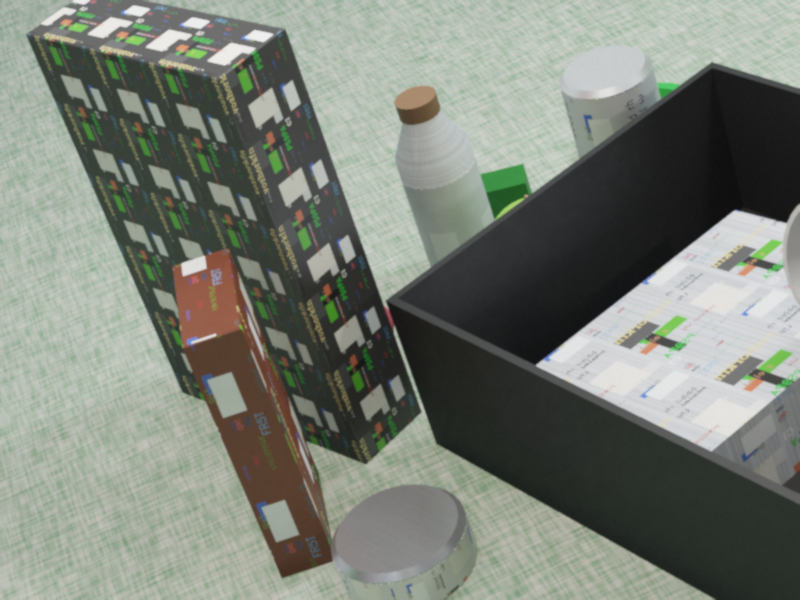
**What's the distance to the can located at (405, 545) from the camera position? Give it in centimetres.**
It's 124 cm away.

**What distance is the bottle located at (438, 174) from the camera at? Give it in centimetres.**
Close to 145 cm.

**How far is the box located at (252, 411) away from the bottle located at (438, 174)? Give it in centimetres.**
Somewhere around 29 cm.

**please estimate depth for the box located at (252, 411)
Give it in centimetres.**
Its depth is about 123 cm.

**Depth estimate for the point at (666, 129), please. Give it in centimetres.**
The camera is 140 cm from the point at (666, 129).

